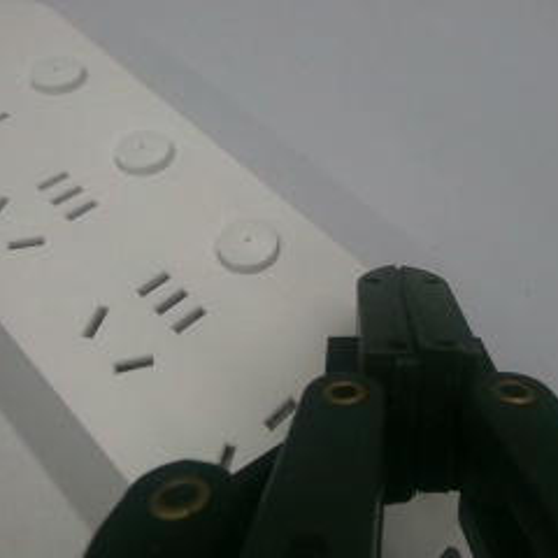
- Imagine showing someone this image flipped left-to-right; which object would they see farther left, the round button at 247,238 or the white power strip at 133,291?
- The round button.
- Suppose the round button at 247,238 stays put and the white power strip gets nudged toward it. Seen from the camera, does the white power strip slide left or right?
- Right.
